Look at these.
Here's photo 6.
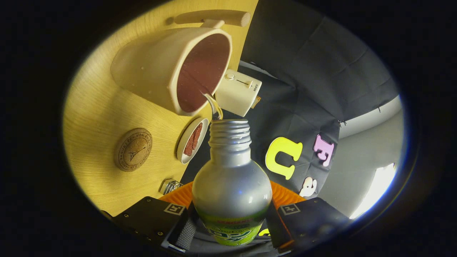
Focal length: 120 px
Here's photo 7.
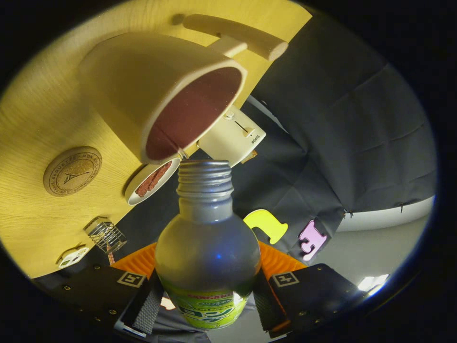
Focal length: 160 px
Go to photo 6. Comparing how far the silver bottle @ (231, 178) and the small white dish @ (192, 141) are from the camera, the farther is the small white dish.
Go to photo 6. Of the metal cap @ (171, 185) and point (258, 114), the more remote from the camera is point (258, 114).
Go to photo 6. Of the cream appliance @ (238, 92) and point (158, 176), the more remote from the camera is the cream appliance @ (238, 92).
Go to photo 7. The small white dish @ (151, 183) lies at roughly 44 cm from the camera.
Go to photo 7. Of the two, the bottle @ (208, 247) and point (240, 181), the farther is point (240, 181).
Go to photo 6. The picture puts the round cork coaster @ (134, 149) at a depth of 16 cm.
